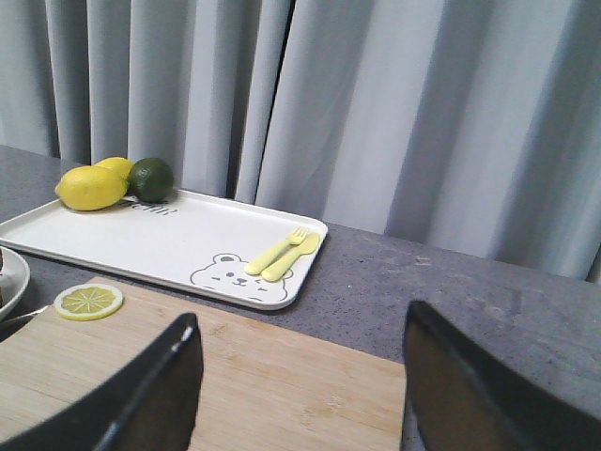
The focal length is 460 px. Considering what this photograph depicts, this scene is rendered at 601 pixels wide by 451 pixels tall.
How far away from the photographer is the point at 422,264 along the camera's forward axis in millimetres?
654

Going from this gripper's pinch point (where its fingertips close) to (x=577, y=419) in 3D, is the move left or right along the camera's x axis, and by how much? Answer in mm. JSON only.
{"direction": "right", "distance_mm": 38}

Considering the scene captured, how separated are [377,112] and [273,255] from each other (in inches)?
10.89

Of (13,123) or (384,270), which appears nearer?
(384,270)

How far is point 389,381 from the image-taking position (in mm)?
392

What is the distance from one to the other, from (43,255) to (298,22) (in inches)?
18.17

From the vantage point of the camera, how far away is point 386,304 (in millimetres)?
543

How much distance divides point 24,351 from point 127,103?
56.6 cm

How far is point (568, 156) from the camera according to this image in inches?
26.58

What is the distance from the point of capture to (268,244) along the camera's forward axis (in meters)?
0.637

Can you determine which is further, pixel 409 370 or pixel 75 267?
pixel 75 267

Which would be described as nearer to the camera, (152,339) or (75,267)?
(152,339)

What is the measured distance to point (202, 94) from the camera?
754 millimetres

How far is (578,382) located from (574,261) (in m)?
0.277

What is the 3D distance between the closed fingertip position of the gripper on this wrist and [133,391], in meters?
0.048

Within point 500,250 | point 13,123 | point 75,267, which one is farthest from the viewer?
point 13,123

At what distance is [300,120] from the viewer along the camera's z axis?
0.736m

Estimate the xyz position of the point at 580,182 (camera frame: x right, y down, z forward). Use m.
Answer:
(0.397, -0.047, 0.665)

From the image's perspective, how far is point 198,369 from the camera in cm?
11.6

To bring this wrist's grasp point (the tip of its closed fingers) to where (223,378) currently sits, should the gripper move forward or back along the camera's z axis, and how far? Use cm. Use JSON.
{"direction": "forward", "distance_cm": 25.5}

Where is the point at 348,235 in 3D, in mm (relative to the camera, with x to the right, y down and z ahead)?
(71, 31, 719)

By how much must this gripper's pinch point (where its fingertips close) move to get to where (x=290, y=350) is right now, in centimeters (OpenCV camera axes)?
(-1.2, 9.0, 29.7)

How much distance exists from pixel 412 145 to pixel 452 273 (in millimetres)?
198

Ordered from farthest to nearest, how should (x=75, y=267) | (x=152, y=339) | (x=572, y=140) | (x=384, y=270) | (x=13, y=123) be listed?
(x=13, y=123)
(x=572, y=140)
(x=384, y=270)
(x=75, y=267)
(x=152, y=339)

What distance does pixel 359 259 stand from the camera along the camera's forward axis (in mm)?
642

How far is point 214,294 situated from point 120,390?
0.426 meters

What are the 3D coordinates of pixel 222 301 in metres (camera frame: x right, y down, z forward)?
(-0.089, 0.093, 0.502)
